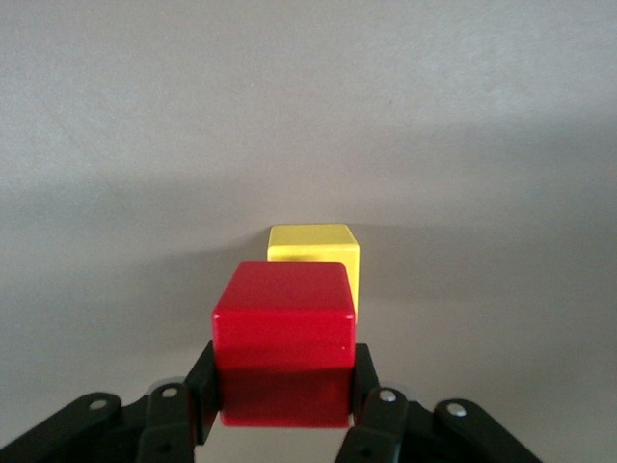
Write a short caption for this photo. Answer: Colored blocks and a robot gripper
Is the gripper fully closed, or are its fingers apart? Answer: Fingers apart, with a block between them
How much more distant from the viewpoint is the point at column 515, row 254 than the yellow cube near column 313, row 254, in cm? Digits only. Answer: 5.6
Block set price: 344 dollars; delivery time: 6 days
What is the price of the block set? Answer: The block set costs 344 dollars.
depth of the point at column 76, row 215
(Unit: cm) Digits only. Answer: 24.4
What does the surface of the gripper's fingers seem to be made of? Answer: The fingers seem to be made of black plastic or coated metal, with shiny metal screws or pins.
